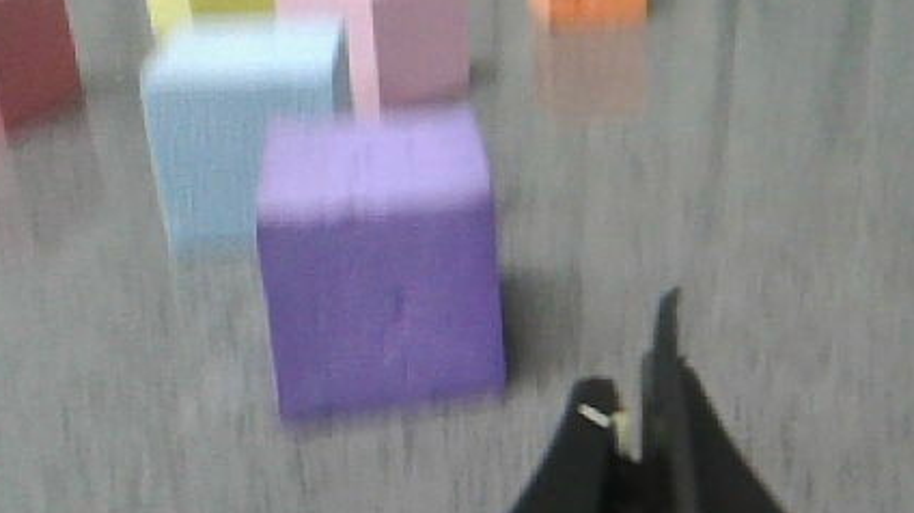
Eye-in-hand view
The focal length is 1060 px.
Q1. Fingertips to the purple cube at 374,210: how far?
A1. 16.0 cm

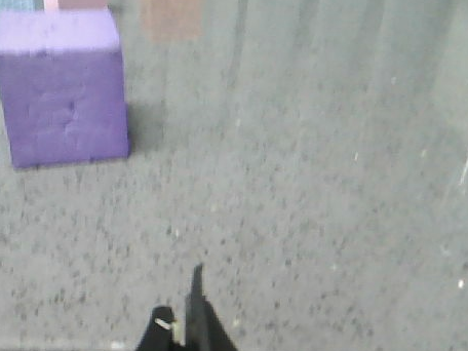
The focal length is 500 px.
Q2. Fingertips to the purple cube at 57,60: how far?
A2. 16.0 cm

